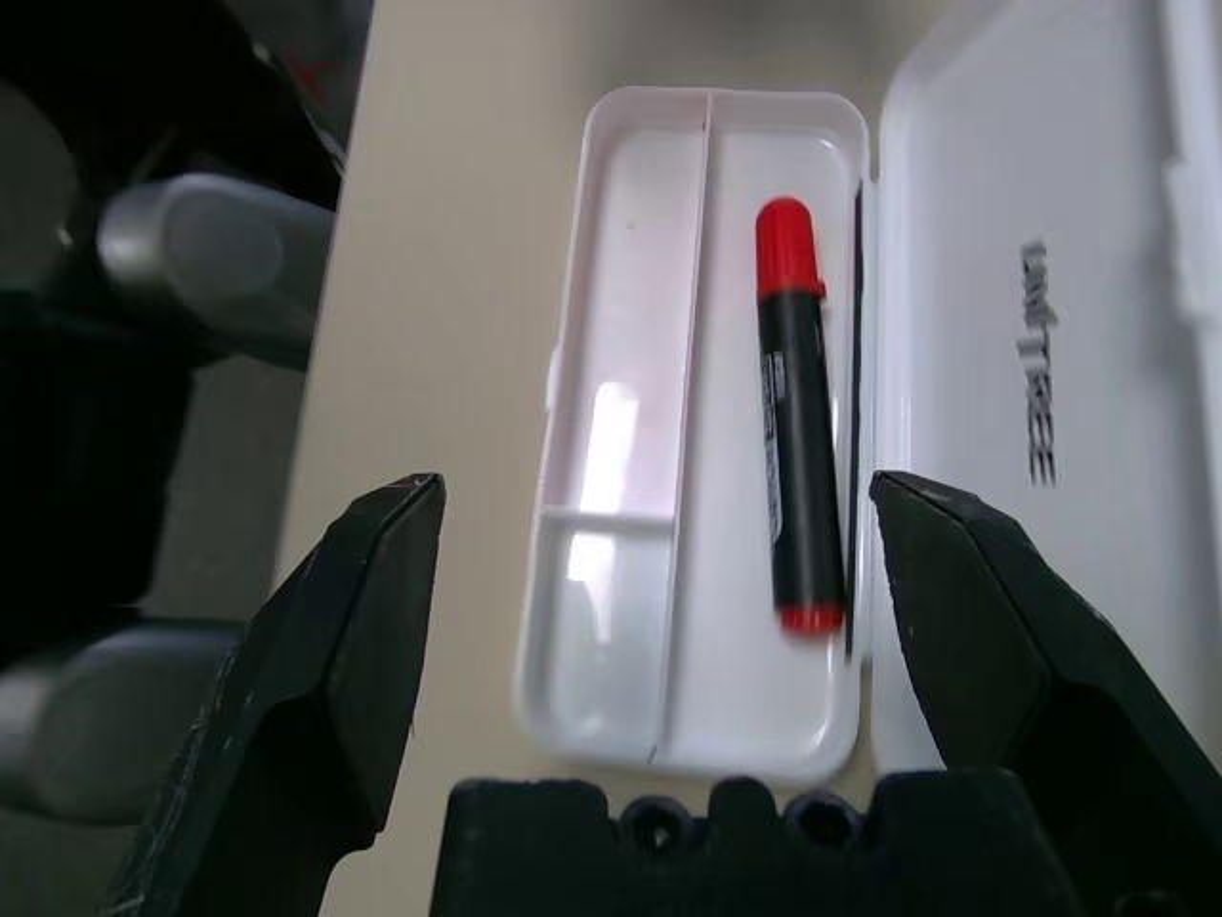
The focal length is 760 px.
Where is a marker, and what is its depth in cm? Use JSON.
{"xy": [808, 562], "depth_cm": 19.3}
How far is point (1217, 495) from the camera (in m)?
0.111
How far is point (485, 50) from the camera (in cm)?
26.1
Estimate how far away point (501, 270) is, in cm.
23.8
